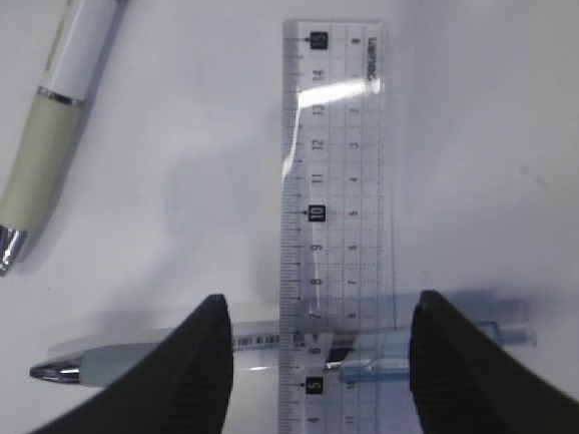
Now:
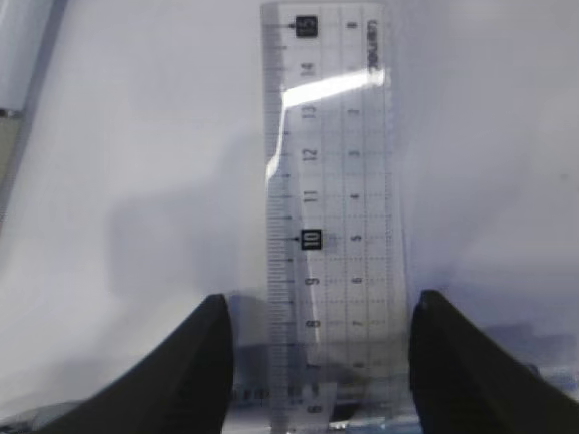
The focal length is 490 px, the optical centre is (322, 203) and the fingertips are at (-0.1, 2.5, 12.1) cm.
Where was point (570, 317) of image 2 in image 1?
[525, 284]
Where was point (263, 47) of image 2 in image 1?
[284, 56]
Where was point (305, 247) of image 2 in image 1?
[311, 219]
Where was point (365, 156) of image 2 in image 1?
[362, 147]
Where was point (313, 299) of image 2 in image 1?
[316, 261]
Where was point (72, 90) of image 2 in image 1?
[125, 86]
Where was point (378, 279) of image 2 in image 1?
[370, 247]
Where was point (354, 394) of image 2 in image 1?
[347, 340]
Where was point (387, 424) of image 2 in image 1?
[373, 365]
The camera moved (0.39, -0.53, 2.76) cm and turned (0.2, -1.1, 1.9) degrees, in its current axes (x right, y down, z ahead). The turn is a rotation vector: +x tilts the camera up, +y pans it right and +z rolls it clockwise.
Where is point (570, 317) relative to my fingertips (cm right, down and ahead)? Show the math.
Match in image 1: (525, 284)
Lens distortion: small
Corrected for the turn = (525, 284) rotated by (-0.2, 1.1, -1.9) degrees = (539, 279)
Disparity in y = 279 - 317 = -38 px
Pixels from centre = 279 - 203 = 76 px
Depth = (focal length * move down - pixels from centre * move ahead) / disparity = (490 * (-0.53) - 76 * 2.76) / (-38) = (-259.7 - 209.76) / (-38) = -469.46 / (-38) = 12.4 cm
Right of the camera = (x - centre x) * depth / focal length = (570 - 322) * 12.4 / 490 = 6.3 cm
Down from the camera = (y - centre y) * depth / focal length = (317 - 203) * 12.4 / 490 = 2.9 cm
From the fingertips = (right, down, depth) - fingertips = (6.3, 2.9, 12.4) - (-0.1, 2.5, 12.1) = (6.4, 0.4, 0.3) cm
Between the fingers? no
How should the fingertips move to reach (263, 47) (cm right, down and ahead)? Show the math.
Match in image 1: (284, 56)
Lens distortion: small
Corrected for the turn = (284, 56) rotated by (-0.2, 1.1, -1.9) degrees = (289, 59)
Disparity in x = 289 - 263 = 26 px
Pixels from centre = 289 - 322 = -33 px
Depth = (focal length * move right - pixels from centre * move ahead) / disparity = (490 * 0.39 - (-33) * 2.76) / 26 = (191.1 - (-91.08)) / 26 = 282.18 / 26 = 10.9 cm
Right of the camera = (x - centre x) * depth / focal length = (263 - 322) * 10.9 / 490 = -1.3 cm
Down from the camera = (y - centre y) * depth / focal length = (47 - 203) * 10.9 / 490 = -3.5 cm
From the fingertips = (right, down, depth) - fingertips = (-1.3, -3.5, 10.9) - (-0.1, 2.5, 12.1) = (-1.2, -6.0, -1.2) cm
Between the fingers? no
